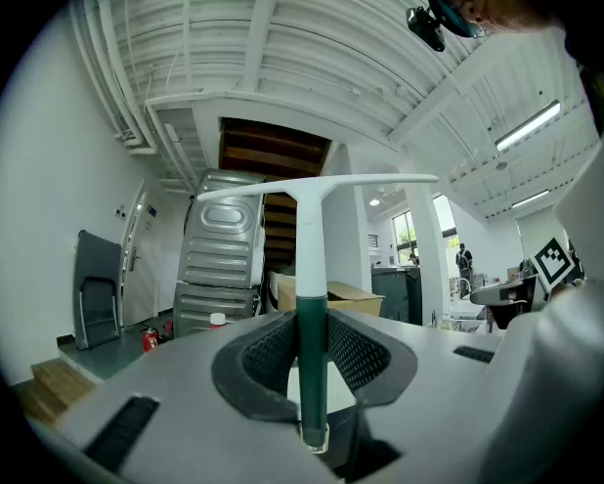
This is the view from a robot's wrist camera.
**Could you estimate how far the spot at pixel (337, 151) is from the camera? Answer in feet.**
The picture puts the spot at pixel (337, 151) at a depth of 5.6 feet.

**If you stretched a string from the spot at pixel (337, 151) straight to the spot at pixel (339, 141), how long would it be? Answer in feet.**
The Euclidean distance from the spot at pixel (337, 151) to the spot at pixel (339, 141) measures 1.0 feet.

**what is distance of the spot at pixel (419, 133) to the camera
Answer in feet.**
The picture puts the spot at pixel (419, 133) at a depth of 4.3 feet.

